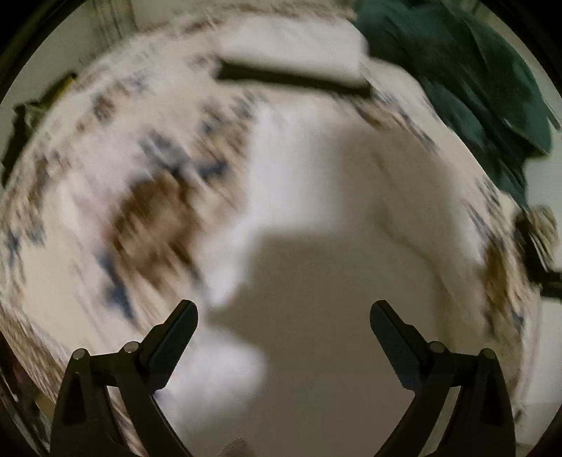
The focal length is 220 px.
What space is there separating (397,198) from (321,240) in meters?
0.137

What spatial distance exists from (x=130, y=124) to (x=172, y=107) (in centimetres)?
8.3

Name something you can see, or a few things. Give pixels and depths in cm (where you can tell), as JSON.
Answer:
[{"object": "white garment", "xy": [316, 210], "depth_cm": 24.8}, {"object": "floral sheet", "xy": [87, 196]}]

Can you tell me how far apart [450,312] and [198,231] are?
0.345 meters

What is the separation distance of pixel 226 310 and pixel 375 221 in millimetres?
203

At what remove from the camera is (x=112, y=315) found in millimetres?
180

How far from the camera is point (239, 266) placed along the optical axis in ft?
0.710

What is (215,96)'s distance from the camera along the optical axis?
29.3 centimetres

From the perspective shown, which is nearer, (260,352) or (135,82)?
(260,352)

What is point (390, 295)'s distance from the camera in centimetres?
22.3

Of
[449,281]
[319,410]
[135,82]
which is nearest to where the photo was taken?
[319,410]

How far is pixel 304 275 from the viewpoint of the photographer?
0.222m

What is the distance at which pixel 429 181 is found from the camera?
0.287 metres

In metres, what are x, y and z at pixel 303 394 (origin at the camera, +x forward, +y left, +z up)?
(0.181, -0.021, -0.163)

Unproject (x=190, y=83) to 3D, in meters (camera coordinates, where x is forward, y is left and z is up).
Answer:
(0.304, 0.178, 0.298)

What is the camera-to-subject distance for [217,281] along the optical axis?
20.8cm

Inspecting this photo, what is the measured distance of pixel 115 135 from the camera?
25.3 cm
